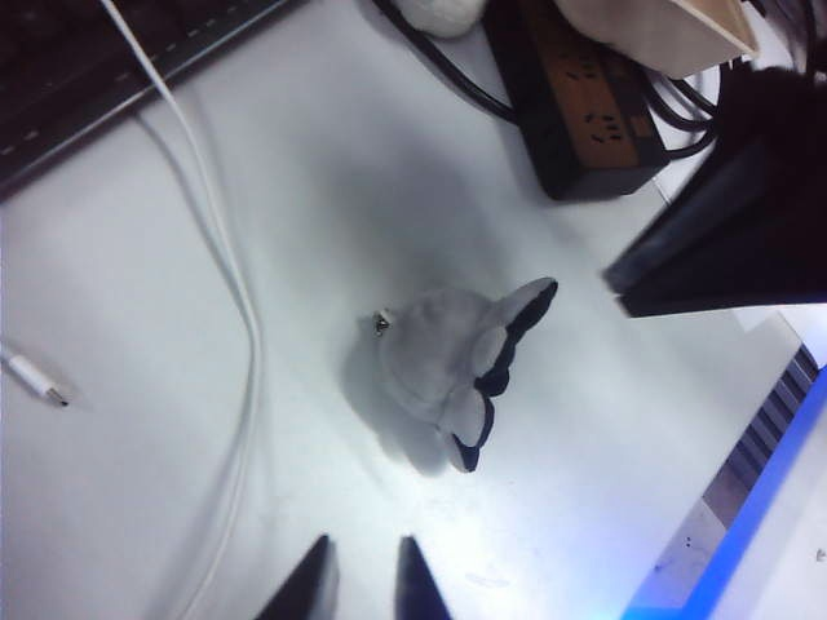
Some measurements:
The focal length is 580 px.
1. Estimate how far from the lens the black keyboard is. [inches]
about 9.1 inches
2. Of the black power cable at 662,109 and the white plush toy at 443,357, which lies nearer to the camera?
the white plush toy
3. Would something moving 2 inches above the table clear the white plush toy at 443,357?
no
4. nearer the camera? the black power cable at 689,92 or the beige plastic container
the beige plastic container
